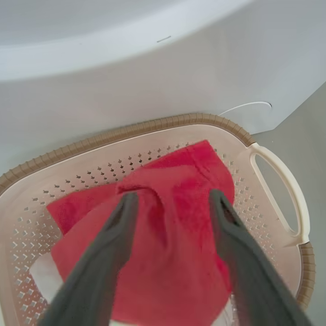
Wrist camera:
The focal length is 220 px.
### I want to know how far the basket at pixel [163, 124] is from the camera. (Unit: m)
It's 0.236 metres away.

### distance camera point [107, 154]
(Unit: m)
The camera is 0.240 metres from point [107, 154].

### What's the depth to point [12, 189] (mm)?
That's 207 millimetres.

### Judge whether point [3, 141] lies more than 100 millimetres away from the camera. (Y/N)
Y

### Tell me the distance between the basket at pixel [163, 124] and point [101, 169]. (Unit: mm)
Approximately 86 millimetres.

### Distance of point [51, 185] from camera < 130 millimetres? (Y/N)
N

